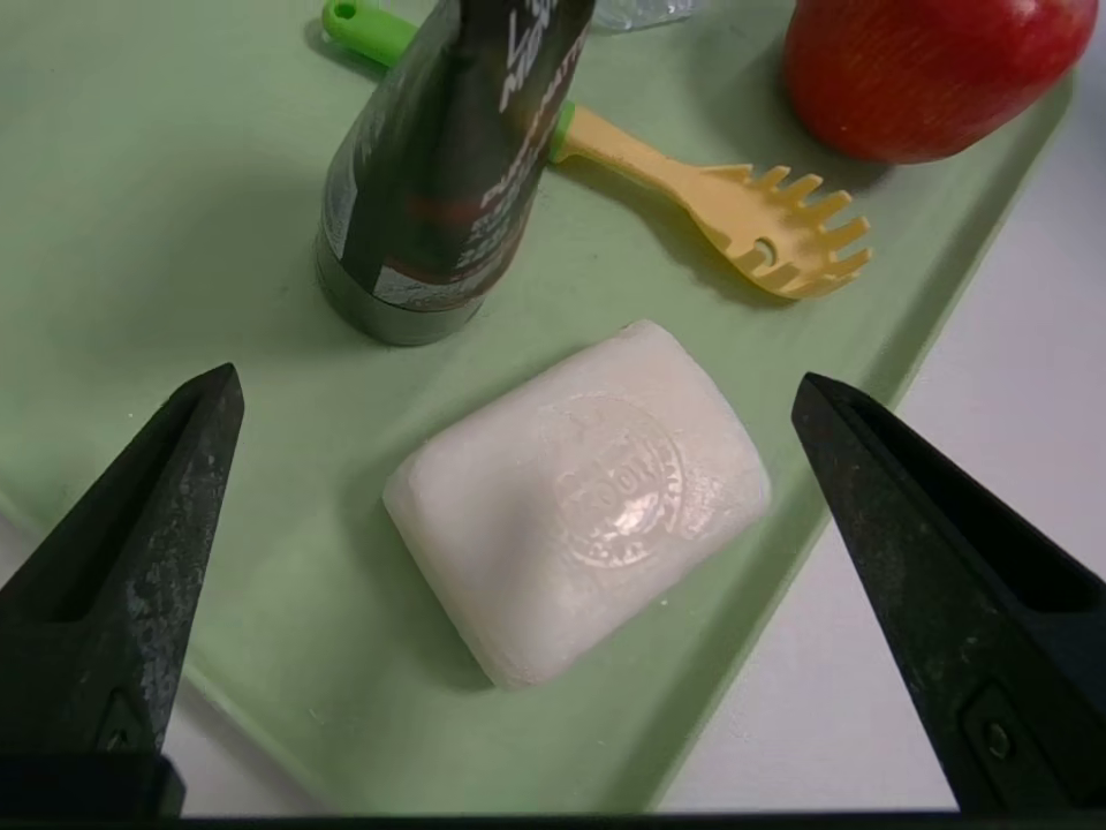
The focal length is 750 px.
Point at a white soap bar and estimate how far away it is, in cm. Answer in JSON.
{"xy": [563, 503], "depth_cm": 16.8}
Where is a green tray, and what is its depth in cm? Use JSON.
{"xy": [27, 168], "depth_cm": 18.5}
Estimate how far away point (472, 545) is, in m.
0.16
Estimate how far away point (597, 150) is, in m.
0.22
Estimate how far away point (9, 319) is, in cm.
17.4
